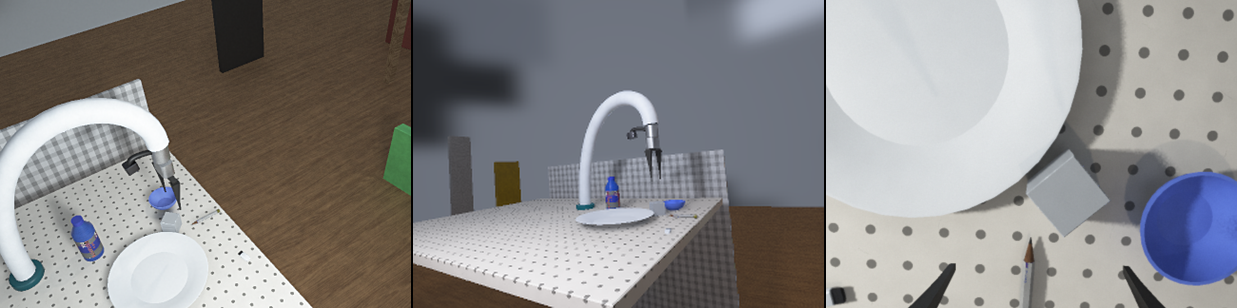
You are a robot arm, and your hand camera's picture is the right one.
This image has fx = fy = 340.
ok so pixel x=874, y=160 and the block at pixel x=1066, y=193, which one is further away from the camera in this shot pixel x=874, y=160
What is the depth value of the plate at pixel x=913, y=69? (in m) approx. 0.272 metres
What's the camera depth reading for the pencil at pixel x=1026, y=295? (in m) approx. 0.290 metres
Give me the range from the camera to the bowl at pixel x=1200, y=228. (in m) approx. 0.286 metres
how far away is pixel x=1175, y=278 from the camera in this shot
(in m) approx. 0.264 metres
How far off is pixel x=1131, y=131 from whoever took this picture? (in m) approx. 0.280 metres
